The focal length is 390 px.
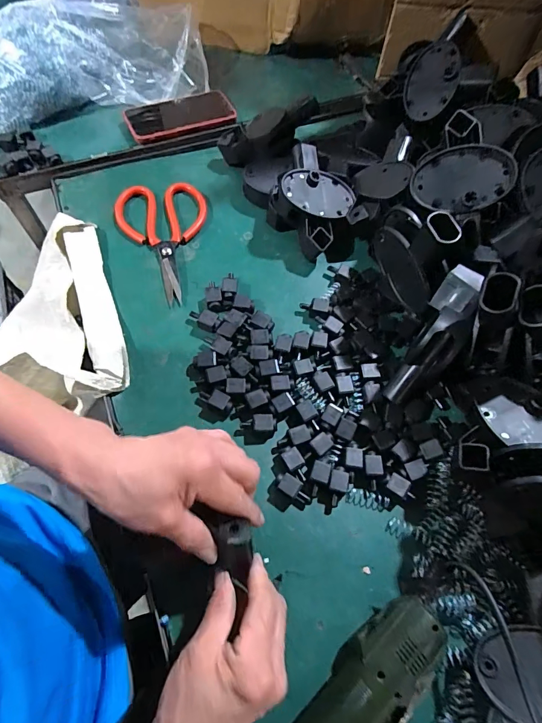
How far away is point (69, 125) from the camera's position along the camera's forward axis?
58.4cm

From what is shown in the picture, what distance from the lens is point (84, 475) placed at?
25.9 centimetres

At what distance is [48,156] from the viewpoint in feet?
1.74

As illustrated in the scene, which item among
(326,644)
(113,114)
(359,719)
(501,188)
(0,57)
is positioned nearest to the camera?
(359,719)

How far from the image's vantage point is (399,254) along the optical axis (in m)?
0.41

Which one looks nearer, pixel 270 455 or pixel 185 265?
pixel 270 455

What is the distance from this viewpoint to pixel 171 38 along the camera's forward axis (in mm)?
599

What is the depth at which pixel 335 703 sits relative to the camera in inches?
11.21

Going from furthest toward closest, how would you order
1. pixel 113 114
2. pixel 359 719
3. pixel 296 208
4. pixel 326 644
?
pixel 113 114 → pixel 296 208 → pixel 326 644 → pixel 359 719

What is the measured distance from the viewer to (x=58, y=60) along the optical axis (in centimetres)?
52.3

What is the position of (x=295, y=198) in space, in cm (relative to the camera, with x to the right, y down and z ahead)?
(2.8, -18.8, 45.0)

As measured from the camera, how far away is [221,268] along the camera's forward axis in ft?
1.60

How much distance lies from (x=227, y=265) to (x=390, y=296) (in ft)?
0.66

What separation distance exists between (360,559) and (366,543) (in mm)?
15

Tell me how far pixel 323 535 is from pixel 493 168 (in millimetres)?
382

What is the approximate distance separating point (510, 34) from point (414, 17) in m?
0.14

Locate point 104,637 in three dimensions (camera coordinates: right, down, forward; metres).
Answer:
(-0.152, 0.251, 0.357)

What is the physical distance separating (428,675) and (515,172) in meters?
0.44

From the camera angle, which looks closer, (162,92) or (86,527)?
(86,527)

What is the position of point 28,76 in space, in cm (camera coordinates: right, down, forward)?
(-32.2, -37.8, 51.9)

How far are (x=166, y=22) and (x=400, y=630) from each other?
2.629 feet

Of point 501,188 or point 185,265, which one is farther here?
point 185,265

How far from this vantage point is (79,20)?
1.839 ft
